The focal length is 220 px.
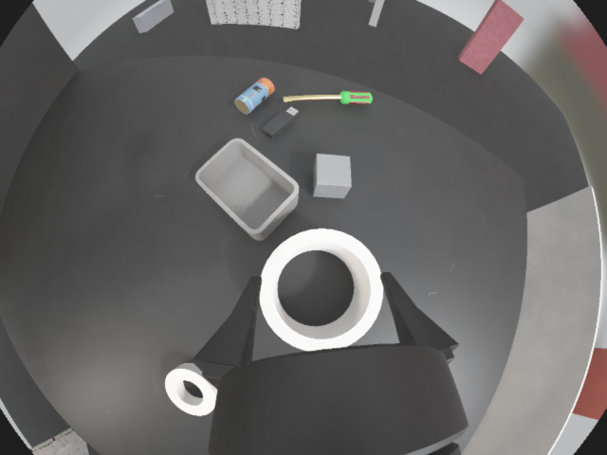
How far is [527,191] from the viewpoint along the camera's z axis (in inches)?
41.51

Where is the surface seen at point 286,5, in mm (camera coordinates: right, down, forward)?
(-125, -1673, 1040)

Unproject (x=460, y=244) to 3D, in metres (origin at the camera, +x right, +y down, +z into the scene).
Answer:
(0.197, 0.021, 0.227)

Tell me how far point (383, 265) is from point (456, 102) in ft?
5.668

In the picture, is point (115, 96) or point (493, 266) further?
point (115, 96)

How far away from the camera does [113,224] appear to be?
207 mm

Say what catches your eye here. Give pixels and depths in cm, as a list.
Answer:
- screwdriver [342, 98]: 24.9 cm
- tray [248, 188]: 22.4 cm
- USB stick [279, 122]: 23.7 cm
- battery [254, 95]: 23.1 cm
- block [331, 175]: 19.9 cm

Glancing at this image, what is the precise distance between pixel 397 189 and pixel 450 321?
174mm

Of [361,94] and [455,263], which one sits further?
[361,94]

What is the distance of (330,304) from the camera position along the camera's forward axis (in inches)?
8.04

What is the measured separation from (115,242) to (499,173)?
0.582 meters

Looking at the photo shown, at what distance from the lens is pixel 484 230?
0.767 ft

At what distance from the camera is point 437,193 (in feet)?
0.787

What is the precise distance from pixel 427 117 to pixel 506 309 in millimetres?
318

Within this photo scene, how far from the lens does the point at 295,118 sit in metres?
0.251

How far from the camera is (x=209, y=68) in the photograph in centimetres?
27.3

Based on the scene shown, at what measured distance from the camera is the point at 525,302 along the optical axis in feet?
0.936

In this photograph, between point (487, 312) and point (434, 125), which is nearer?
point (487, 312)
